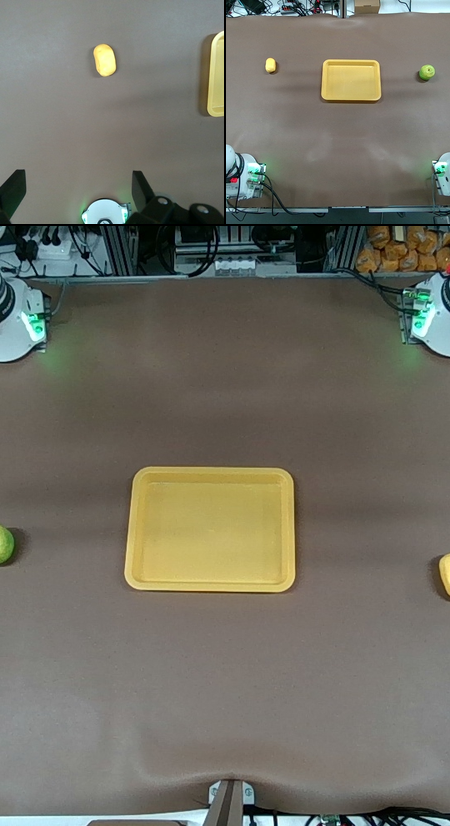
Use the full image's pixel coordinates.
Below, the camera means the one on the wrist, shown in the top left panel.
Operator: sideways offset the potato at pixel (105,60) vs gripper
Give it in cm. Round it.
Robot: 5 right
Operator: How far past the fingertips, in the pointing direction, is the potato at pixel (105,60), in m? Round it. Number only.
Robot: 0.35
